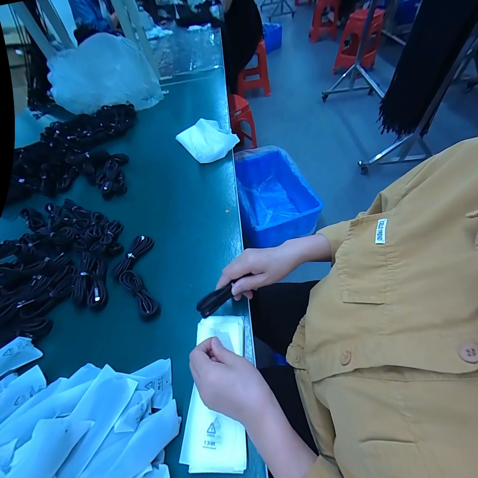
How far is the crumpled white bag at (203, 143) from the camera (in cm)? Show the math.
Opposite edges: (194, 125), (225, 156)
Real span ≈ 13.8 cm
Span in the image = √((225 − 194)² + (156 − 125)²) = 44 px
Focal length ≈ 210 px
Distance from the camera = focal length × real span ÷ span in the image = 210 × 13.8 ÷ 44 = 65.9 cm
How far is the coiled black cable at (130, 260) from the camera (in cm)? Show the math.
Opposite edges: (149, 237), (112, 276)
Real span ≈ 11.7 cm
Span in the image = √((149 − 112)² + (276 − 237)²) = 54 px
Distance from the camera = focal length × real span ÷ span in the image = 210 × 11.7 ÷ 54 = 45.5 cm
